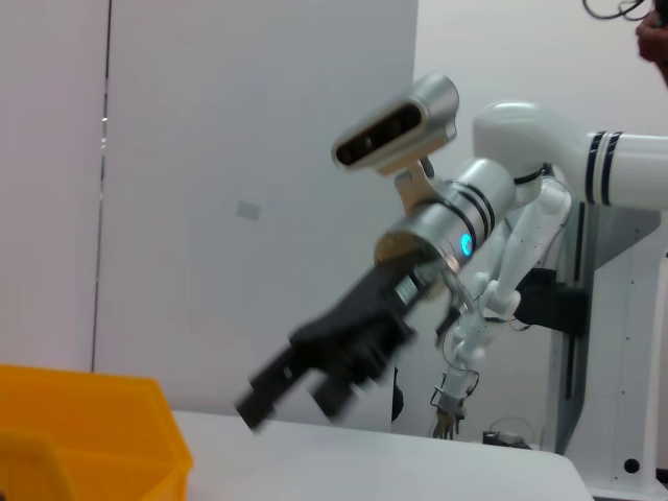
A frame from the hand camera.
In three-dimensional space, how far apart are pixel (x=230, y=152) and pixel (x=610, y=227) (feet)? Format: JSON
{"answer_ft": 4.7}
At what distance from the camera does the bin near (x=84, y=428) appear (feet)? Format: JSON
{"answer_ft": 1.6}
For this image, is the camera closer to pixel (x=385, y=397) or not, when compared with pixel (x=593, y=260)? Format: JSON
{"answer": true}
